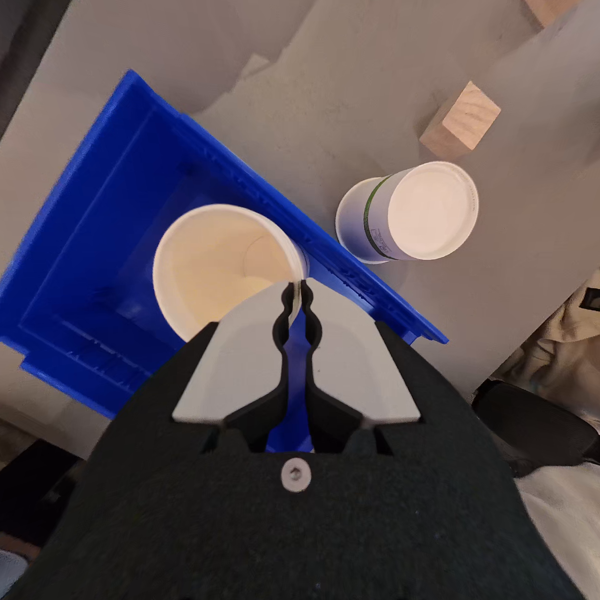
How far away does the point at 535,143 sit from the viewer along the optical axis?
0.863ft

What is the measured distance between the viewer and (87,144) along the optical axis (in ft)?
0.506

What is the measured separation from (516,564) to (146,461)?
69 millimetres

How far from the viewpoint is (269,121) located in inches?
9.68

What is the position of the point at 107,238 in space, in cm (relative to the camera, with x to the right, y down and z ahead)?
(-16.8, -5.4, 22.0)

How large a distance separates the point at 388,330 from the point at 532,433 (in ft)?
1.614

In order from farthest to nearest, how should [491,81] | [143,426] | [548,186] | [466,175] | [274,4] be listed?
[548,186] > [491,81] > [274,4] > [466,175] > [143,426]

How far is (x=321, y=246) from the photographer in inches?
7.90

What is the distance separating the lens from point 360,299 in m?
0.292

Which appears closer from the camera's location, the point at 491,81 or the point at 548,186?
the point at 491,81

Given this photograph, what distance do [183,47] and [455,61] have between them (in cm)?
25.5

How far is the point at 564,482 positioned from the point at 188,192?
556 mm

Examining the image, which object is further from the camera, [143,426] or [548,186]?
[548,186]

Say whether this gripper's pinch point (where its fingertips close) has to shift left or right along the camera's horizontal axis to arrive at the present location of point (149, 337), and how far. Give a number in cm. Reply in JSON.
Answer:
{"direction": "left", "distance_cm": 16.6}

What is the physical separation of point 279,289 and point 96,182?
16.6cm

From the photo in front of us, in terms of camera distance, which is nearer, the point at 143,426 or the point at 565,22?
the point at 143,426

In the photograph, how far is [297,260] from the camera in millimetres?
136

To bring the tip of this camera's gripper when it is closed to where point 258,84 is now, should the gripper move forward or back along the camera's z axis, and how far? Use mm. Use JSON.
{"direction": "forward", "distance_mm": 95}

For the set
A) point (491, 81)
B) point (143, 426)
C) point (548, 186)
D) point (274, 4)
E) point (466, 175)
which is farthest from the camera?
point (548, 186)

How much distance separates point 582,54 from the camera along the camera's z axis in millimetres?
246

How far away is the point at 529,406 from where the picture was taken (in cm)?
38.5

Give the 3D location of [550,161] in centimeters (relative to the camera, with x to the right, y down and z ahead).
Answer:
(26.7, -14.8, 26.8)

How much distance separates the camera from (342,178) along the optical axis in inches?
10.30

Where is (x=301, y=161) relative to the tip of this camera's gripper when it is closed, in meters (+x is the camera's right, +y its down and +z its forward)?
(0.002, -0.131, 0.112)

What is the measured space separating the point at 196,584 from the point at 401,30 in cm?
36.9

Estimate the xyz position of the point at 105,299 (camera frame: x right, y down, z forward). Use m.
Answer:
(-0.210, -0.001, 0.272)

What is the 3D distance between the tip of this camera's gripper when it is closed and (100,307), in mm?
242
